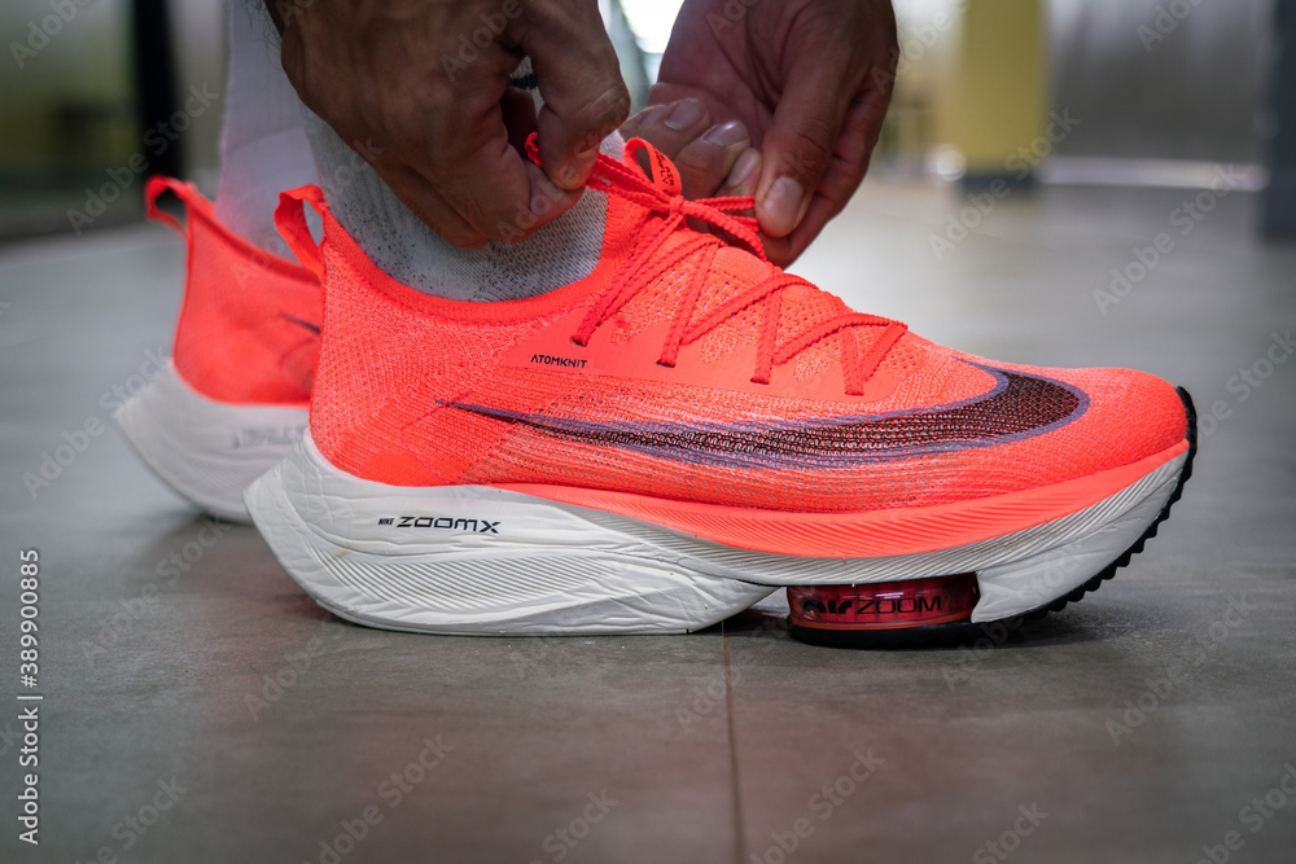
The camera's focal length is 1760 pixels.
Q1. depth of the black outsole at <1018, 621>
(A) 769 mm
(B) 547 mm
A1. B

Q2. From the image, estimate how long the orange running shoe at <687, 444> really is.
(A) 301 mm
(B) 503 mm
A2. A

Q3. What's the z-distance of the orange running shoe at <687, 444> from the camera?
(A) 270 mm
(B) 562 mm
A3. B

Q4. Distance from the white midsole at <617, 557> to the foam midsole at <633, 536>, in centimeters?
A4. 0.8 cm

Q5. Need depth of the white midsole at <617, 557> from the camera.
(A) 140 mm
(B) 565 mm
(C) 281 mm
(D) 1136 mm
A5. B

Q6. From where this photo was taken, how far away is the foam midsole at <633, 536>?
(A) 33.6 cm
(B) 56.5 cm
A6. B

